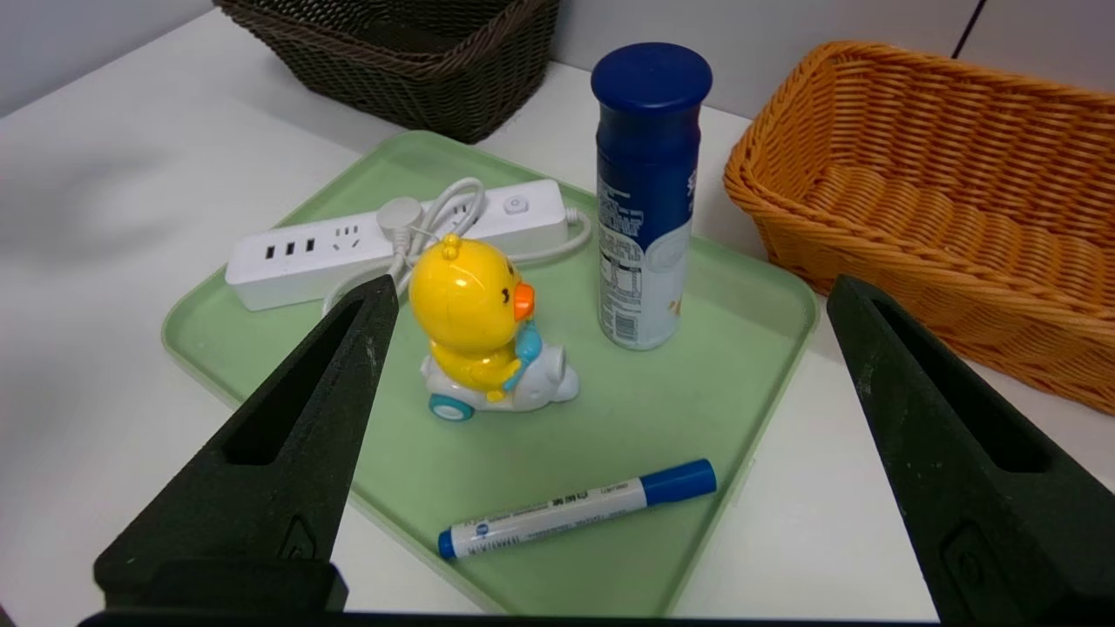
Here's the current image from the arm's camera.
1. With x counting up from the image's left edge, would assigning the blue cap at pixel x=683, y=482's x to the yellow duck toy by mistake give an x that is too large or too small?
too large
2. After turning the image 90 degrees clockwise, is the blue cap at pixel x=683, y=482 above or below the yellow duck toy?
below
